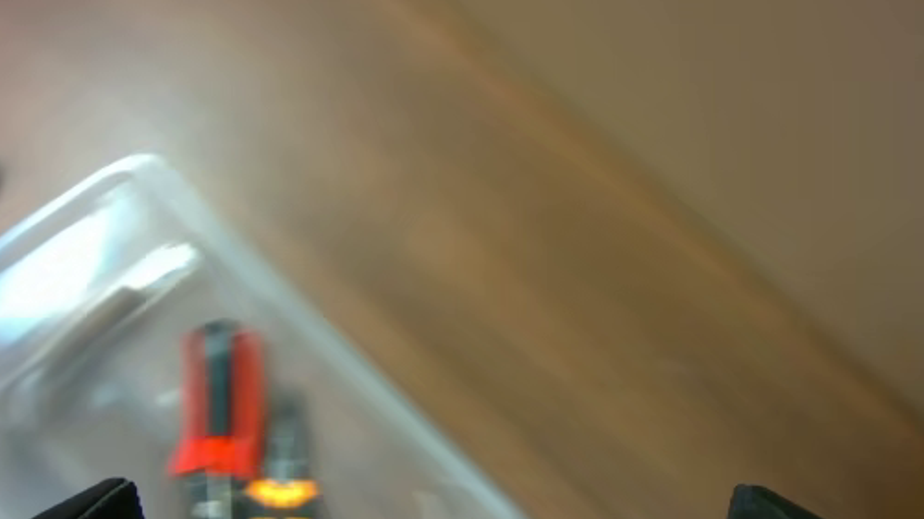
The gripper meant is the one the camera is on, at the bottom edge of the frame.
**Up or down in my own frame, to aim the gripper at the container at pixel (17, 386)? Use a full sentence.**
In the tool frame, pointing straight at the container at pixel (17, 386) requires the gripper to move down.

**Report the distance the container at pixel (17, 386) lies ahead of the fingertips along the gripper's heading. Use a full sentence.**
The gripper's remaining advance to be level with the container is 9.8 inches.

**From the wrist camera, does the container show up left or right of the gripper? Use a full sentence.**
Horizontally, the container is offset from the gripper to the left.

